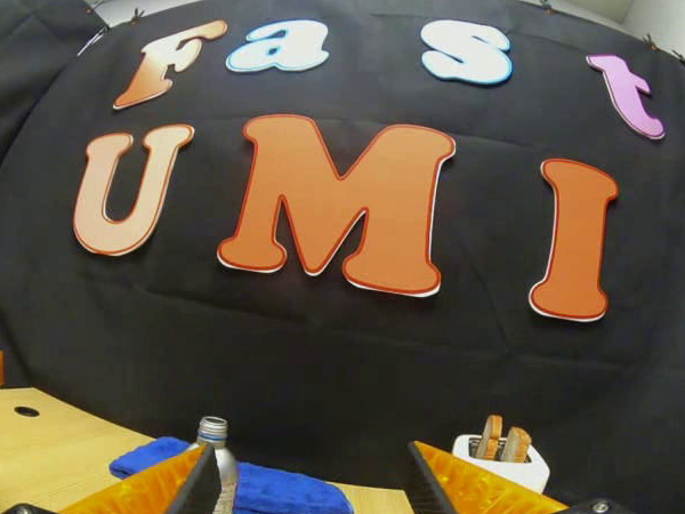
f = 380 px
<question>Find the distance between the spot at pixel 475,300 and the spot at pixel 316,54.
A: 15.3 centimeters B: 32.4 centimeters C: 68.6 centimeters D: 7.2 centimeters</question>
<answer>C</answer>
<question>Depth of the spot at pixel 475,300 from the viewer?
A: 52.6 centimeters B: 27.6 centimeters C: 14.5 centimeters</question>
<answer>A</answer>
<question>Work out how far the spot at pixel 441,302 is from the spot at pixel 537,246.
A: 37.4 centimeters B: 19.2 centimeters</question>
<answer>B</answer>
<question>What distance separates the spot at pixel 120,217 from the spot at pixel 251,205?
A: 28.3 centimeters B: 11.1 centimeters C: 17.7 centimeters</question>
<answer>A</answer>
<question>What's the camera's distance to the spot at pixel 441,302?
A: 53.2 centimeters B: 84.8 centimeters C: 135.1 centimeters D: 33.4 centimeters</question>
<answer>A</answer>
